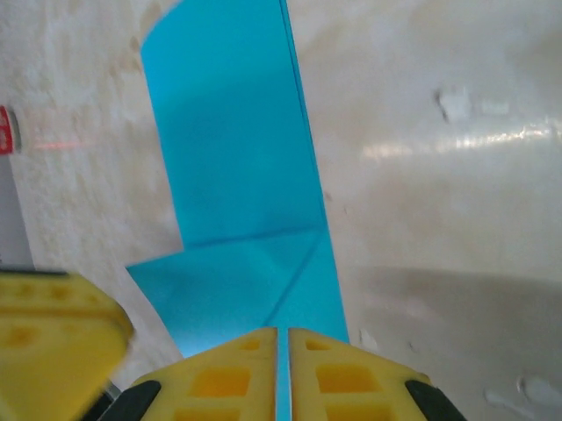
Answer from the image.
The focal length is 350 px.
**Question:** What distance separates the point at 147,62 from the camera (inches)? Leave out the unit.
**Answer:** 7.2

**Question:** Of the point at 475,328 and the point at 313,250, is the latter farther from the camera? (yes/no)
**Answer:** yes

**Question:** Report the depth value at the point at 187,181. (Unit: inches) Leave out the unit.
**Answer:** 7.0

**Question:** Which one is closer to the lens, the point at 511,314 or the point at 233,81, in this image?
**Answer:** point at 511,314

